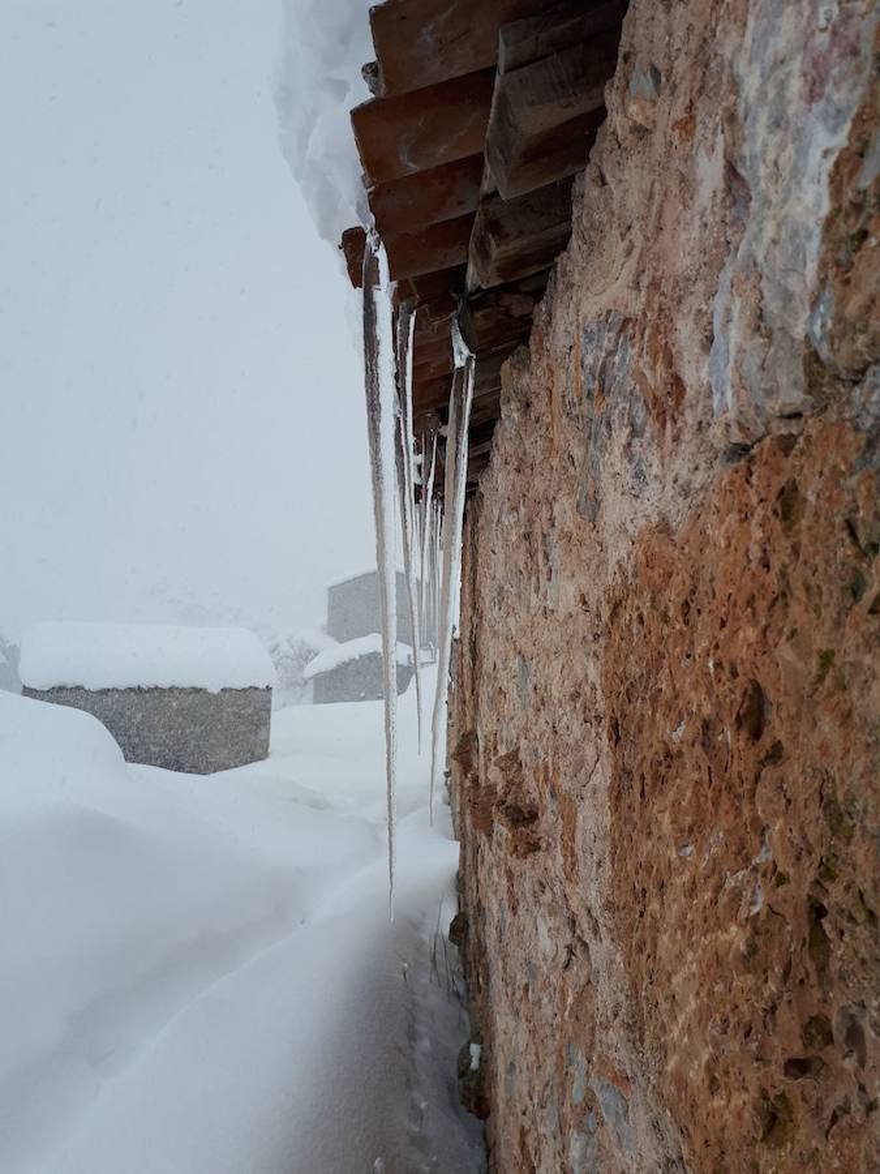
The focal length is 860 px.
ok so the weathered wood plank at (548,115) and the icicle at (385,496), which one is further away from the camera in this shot icicle
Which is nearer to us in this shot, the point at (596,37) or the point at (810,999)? point at (810,999)
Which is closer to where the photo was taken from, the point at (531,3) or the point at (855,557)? point at (855,557)
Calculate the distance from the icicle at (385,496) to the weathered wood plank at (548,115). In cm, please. 59
